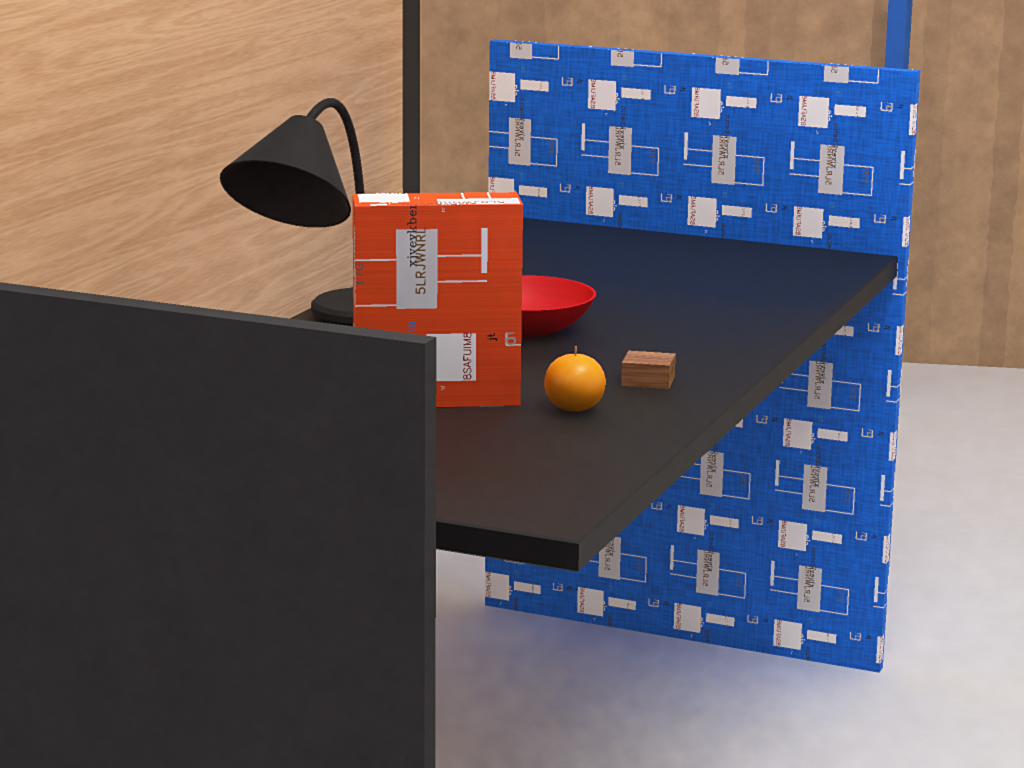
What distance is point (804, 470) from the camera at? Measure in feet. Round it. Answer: 11 feet
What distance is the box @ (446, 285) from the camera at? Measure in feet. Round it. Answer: 8 feet
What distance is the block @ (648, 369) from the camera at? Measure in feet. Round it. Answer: 8 feet
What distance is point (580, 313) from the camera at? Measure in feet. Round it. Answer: 9 feet
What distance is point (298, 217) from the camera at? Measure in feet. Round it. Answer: 9 feet
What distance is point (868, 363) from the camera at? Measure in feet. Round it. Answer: 10 feet
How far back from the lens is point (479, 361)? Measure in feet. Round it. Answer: 8 feet
